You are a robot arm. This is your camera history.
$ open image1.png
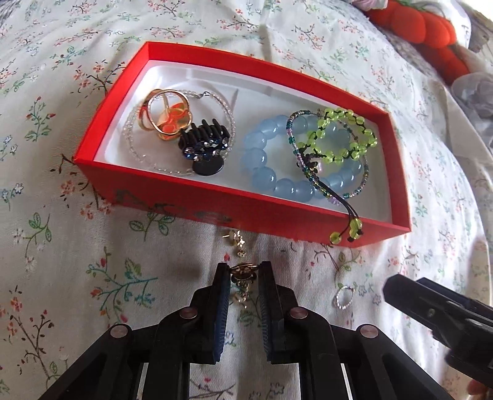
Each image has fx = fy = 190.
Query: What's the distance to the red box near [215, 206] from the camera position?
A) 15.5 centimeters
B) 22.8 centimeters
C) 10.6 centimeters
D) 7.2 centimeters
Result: C)
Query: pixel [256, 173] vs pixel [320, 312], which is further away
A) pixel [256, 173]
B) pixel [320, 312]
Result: B)
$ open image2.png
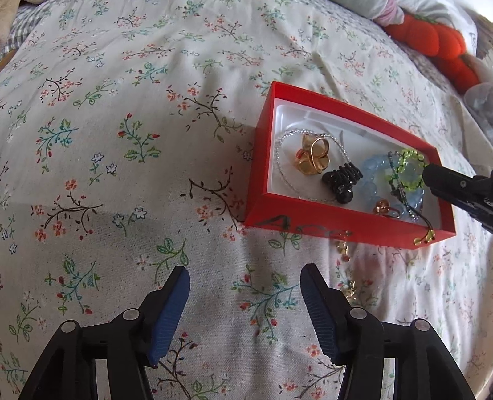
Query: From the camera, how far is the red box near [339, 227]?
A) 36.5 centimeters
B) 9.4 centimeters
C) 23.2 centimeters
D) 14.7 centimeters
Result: D)
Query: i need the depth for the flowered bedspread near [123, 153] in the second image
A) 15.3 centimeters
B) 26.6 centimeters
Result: A)
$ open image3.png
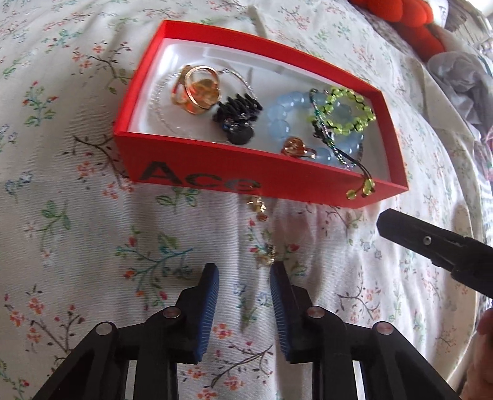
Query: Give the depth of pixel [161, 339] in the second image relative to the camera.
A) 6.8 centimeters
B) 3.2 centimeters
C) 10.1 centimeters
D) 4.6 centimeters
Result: A)
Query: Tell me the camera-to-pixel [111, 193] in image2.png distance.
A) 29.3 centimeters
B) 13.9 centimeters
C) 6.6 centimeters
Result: B)
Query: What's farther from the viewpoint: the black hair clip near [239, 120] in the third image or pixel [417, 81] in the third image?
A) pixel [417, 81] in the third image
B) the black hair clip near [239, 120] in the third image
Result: A)
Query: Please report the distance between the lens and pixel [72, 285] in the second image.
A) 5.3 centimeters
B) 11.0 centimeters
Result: B)
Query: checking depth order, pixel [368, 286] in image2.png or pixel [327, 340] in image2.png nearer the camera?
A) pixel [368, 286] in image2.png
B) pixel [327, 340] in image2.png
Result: B)
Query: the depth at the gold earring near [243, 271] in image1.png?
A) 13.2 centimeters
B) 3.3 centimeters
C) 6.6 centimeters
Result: A)
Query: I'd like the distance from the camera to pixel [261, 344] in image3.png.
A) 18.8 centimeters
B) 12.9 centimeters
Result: B)
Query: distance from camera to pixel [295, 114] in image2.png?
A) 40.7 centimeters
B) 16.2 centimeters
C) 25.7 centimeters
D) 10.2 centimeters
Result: B)
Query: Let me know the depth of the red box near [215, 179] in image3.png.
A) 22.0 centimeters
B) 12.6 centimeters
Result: B)
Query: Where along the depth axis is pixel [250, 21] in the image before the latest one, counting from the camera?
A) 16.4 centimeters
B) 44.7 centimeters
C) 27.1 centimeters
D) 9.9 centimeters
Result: C)
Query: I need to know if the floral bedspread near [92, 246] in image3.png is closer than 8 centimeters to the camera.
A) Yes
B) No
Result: B)
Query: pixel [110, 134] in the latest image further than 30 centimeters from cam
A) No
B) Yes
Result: A)
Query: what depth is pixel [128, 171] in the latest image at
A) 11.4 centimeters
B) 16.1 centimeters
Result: A)
